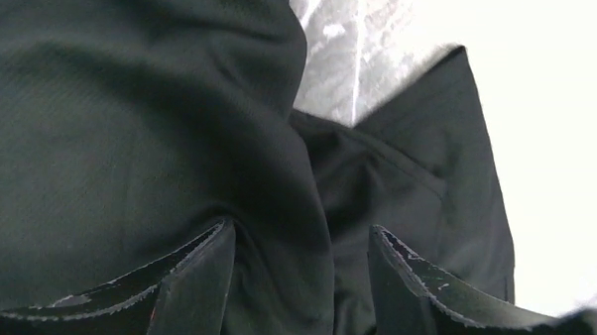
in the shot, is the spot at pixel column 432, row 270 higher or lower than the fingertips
The spot at pixel column 432, row 270 is lower in the shot.
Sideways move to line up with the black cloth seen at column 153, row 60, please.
Close to 4.7 centimetres left.
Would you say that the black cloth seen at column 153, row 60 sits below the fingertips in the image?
No.
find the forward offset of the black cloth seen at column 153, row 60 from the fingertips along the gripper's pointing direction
Around 2.9 centimetres forward.
